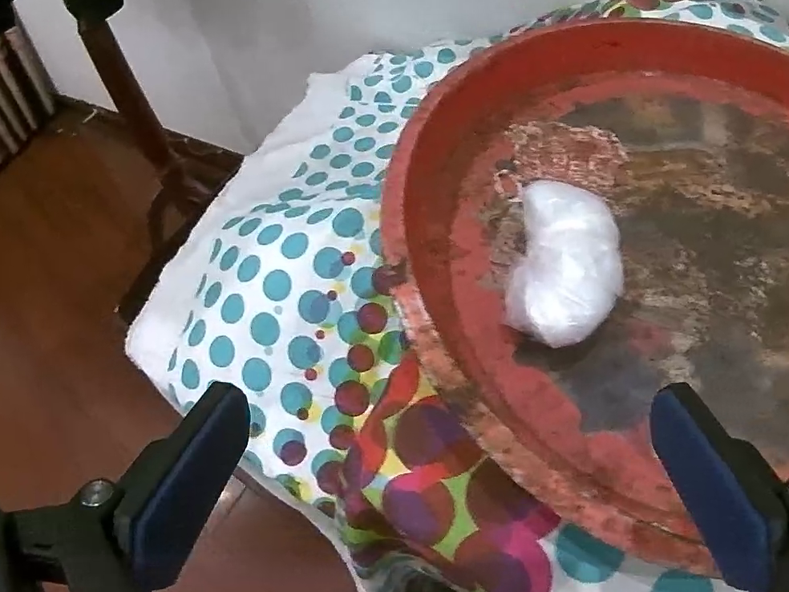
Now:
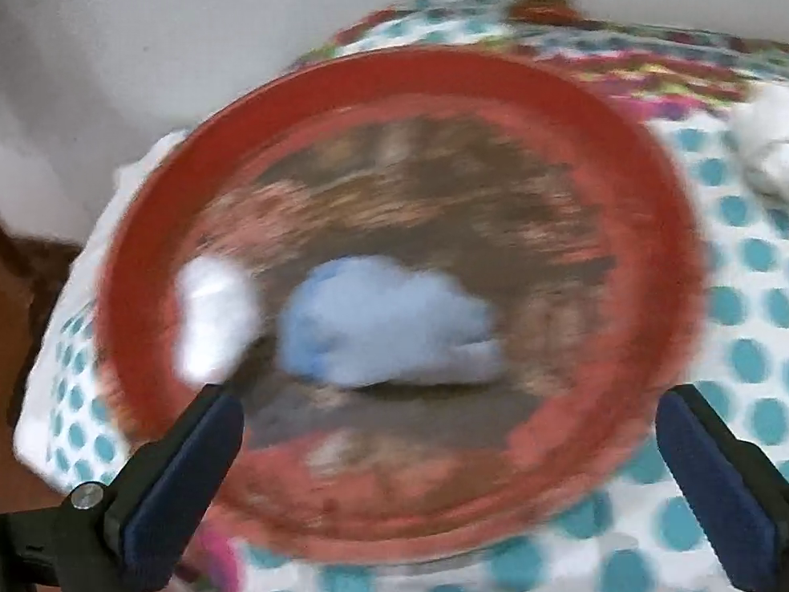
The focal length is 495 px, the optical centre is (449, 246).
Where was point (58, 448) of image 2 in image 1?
[187, 359]
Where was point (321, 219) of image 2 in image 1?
[650, 180]
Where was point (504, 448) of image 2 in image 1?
out of view
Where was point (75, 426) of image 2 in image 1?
[223, 339]
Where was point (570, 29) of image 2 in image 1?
out of view
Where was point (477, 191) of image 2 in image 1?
out of view
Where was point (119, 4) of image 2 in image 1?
out of view
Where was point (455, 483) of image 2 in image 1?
out of view
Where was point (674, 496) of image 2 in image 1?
out of view
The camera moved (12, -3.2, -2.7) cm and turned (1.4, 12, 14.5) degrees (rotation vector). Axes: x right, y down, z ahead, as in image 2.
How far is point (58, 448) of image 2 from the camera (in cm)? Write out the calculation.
Match in image 1: (187, 359)
Lens distortion: too large to triangulate
Depth ≈ 32.5 cm
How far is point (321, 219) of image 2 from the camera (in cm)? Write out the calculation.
Match in image 1: (650, 180)
Lens distortion: too large to triangulate
Depth ≈ 29.1 cm
